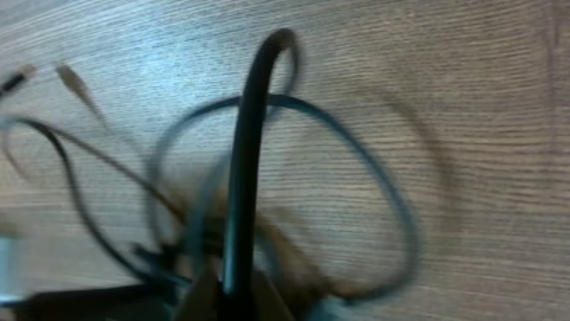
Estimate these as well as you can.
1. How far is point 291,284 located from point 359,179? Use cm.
The distance is about 8 centimetres.
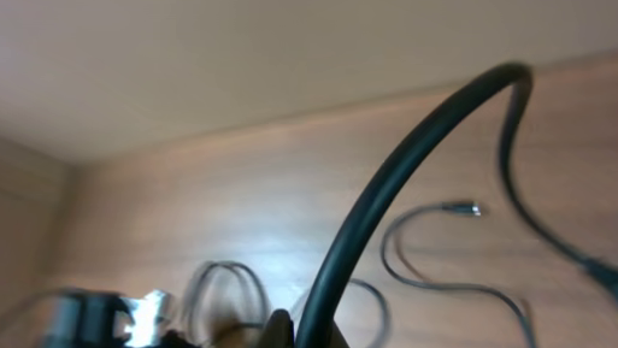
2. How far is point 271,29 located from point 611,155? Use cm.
The distance is about 41 centimetres.
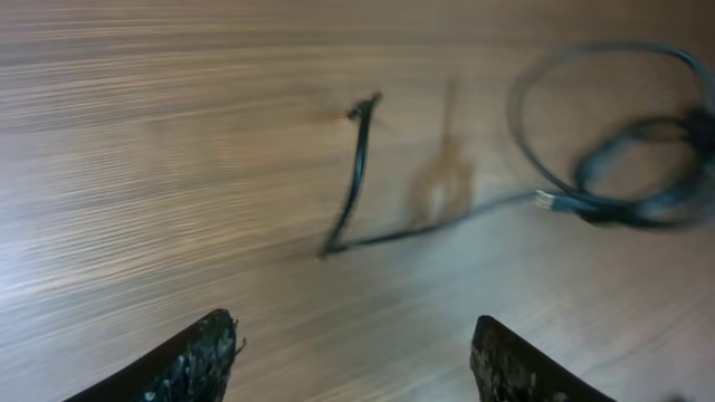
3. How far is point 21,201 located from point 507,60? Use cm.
The distance is about 45 centimetres.
